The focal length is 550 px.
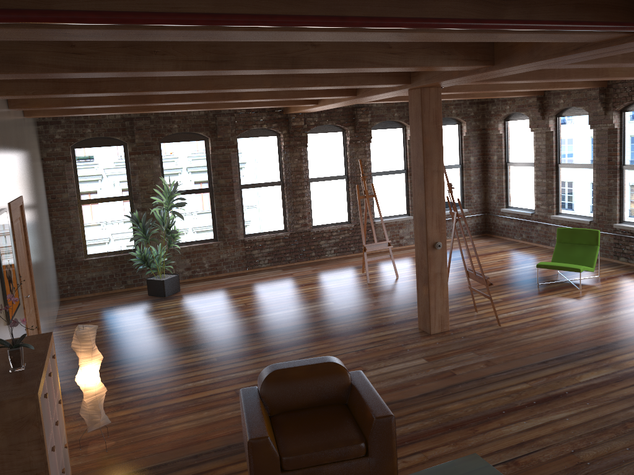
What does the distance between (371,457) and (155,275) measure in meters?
6.84

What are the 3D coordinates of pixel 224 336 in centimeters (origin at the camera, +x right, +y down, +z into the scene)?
(-125, 168, 738)

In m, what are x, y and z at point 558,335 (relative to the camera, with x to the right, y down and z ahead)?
(2.93, 1.50, 6.66)

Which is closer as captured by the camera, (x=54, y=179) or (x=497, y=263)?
(x=54, y=179)

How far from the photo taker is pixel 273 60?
14.2ft

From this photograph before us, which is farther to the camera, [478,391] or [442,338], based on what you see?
[442,338]

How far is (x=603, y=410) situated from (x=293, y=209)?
729cm

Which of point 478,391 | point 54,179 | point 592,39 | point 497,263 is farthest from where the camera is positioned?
point 497,263

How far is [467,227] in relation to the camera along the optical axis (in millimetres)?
6943

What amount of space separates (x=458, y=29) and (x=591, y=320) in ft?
17.4

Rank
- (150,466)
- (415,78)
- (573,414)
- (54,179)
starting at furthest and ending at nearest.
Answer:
(54,179) > (415,78) > (573,414) > (150,466)

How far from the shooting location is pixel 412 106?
22.2 ft

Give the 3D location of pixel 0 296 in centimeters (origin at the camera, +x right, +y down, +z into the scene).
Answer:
(-264, 71, 459)

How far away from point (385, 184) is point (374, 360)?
21.0ft

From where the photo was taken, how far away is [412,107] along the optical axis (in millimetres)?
6764

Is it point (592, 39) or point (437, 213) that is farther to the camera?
point (437, 213)

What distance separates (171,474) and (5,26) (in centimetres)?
350

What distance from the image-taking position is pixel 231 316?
821 cm

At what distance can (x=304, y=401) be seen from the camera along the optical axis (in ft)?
14.4

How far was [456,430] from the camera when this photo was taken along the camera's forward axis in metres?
4.70

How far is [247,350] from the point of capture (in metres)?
6.82

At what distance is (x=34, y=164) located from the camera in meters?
8.29

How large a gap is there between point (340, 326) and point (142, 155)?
16.7 feet
